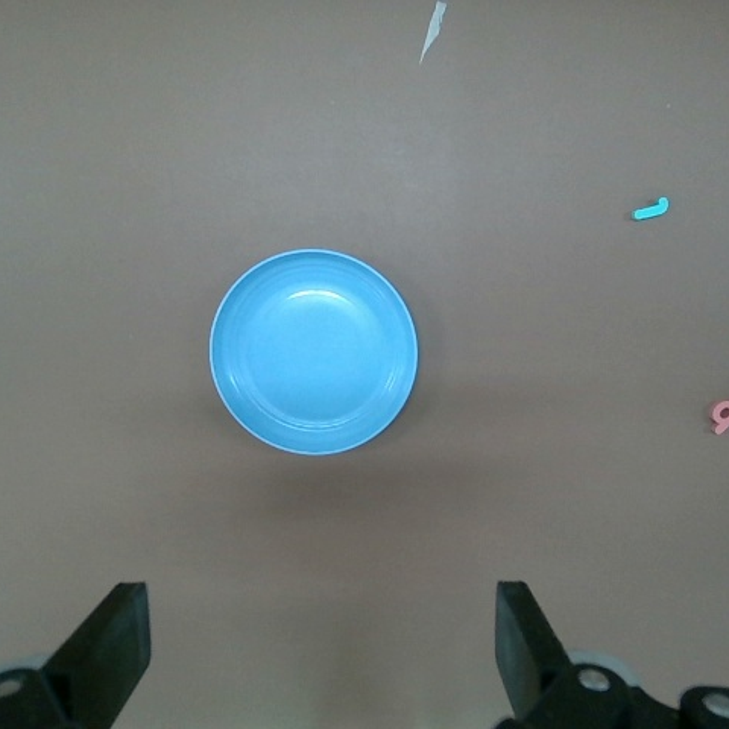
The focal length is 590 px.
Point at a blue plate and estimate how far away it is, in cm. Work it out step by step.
Pixel: (315, 342)
Edge pixels: (210, 351), (416, 351)
Size in pixels = 416 - 210 = 206 px
Physical size: about 19.6 cm
Distance from the camera = focal length * physical size / size in pixels = 590 * 19.6 / 206 = 56.1 cm
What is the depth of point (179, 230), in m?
0.56
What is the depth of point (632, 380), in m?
0.58
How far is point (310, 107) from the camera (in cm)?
54.0
